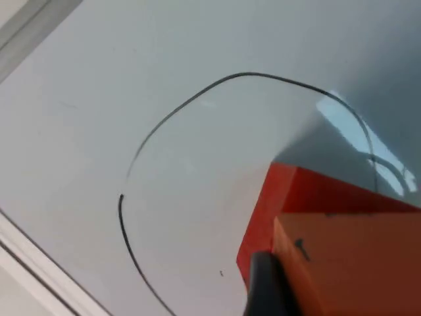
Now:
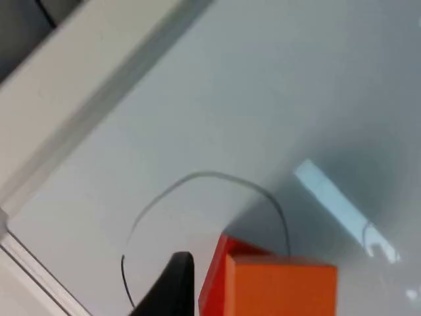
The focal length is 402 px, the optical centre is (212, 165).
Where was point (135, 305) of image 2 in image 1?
[143, 268]
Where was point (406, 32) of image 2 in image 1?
out of view
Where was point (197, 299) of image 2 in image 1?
[231, 261]
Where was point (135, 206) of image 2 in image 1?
[139, 127]
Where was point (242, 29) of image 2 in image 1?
out of view
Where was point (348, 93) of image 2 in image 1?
out of view
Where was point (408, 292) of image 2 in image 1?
out of view
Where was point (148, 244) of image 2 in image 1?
[161, 182]
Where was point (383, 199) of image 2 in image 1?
out of view
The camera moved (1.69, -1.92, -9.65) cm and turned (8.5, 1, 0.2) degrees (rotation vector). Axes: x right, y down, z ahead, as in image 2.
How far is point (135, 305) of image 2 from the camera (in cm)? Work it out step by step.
In image 1: (143, 268)
Lens distortion: small
With the camera's turn undone = (143, 268) rotated by (-8.5, -1, -0.2) degrees = (132, 335)
Shift in y = 335 - 305 = 30 px
Pixels from centre = 335 - 165 = 170 px
Depth = (focal length · move down - pixels from centre · move ahead) / shift = (402 · (-1.92) - 170 · (-9.65)) / 30 = (-771.84 - (-1640.5)) / 30 = 868.66 / 30 = 29.0 cm
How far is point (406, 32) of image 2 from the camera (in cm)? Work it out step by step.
In image 1: out of view, so can't triangulate
Depth ≈ 31.8 cm
